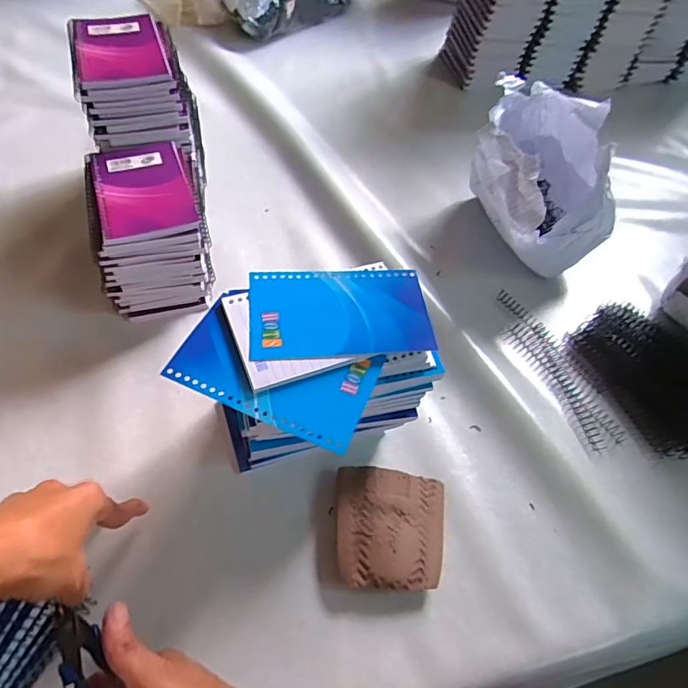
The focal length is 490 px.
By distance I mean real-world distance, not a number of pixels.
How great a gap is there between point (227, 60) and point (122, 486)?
73.4 centimetres

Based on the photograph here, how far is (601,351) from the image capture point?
1.674 ft

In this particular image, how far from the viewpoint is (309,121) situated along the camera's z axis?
75.0cm

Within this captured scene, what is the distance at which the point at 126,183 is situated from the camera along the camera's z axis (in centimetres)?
46.1

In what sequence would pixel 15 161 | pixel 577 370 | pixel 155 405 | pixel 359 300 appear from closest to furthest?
pixel 359 300
pixel 155 405
pixel 577 370
pixel 15 161

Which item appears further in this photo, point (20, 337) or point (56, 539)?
point (20, 337)

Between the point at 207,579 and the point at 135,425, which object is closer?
the point at 207,579

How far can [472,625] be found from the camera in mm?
370

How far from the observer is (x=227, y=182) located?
2.141ft

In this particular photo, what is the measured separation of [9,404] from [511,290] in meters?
0.529

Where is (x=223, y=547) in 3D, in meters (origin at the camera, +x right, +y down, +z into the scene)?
(-0.094, 0.160, 0.384)

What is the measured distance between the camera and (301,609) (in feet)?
1.199

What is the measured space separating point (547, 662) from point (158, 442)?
0.356 metres

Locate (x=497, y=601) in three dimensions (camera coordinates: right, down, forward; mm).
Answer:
(120, 201, 381)

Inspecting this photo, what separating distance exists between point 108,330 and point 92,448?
0.423 feet

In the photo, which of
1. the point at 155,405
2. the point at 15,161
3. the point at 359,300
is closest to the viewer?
the point at 359,300

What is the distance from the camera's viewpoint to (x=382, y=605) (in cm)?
37.4

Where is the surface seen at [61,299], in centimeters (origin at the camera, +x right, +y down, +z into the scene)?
(-29.8, -4.7, 51.5)

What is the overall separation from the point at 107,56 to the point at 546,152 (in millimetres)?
532

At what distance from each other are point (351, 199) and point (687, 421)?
17.41 inches

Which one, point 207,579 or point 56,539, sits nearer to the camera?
point 56,539

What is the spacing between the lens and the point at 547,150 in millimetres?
650

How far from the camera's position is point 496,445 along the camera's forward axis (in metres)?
0.458
